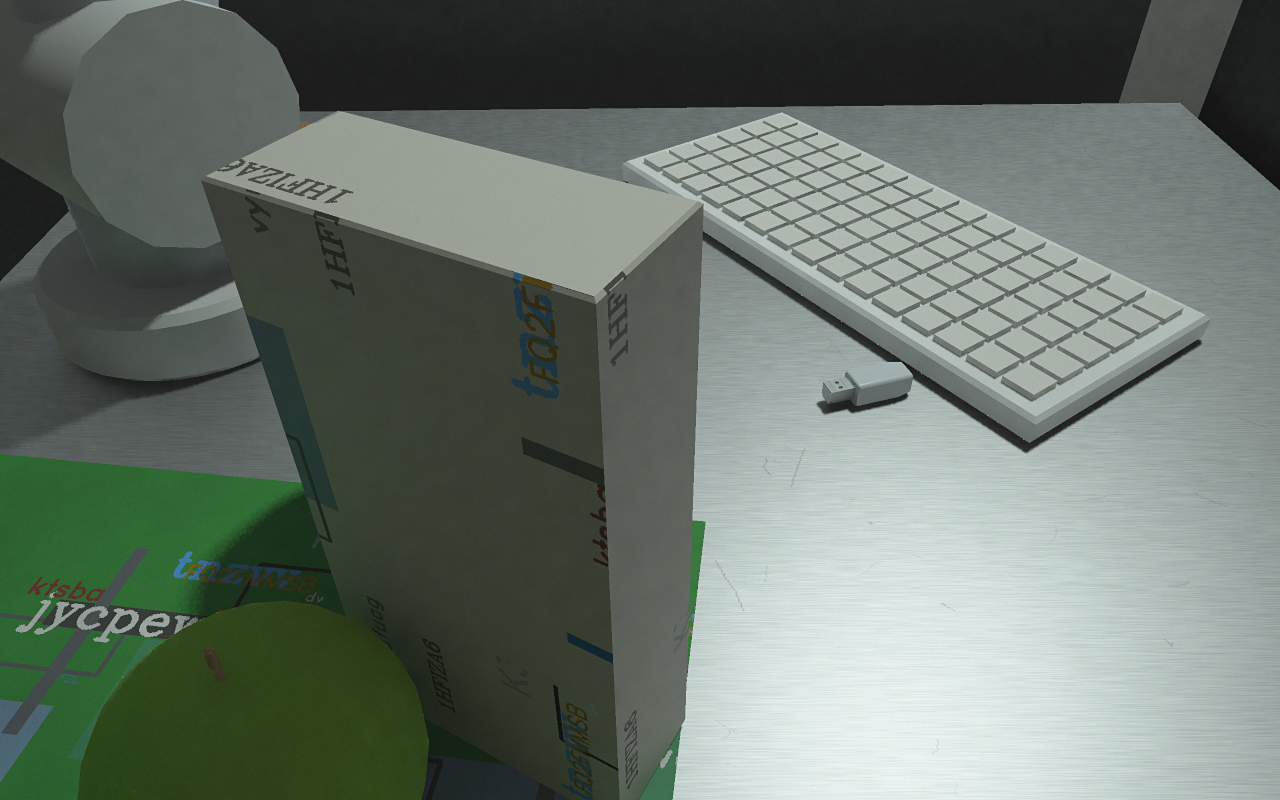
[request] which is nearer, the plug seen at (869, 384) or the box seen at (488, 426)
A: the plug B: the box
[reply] B
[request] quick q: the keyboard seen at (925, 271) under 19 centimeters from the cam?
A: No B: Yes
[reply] A
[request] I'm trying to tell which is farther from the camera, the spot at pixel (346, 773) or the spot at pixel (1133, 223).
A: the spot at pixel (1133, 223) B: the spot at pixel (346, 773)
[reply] A
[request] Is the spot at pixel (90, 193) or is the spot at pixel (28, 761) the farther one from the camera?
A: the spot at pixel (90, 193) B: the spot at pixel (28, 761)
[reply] A
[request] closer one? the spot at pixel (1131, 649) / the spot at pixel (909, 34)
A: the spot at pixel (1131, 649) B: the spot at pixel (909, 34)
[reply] A
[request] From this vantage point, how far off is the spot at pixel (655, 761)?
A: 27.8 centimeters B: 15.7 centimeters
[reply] A
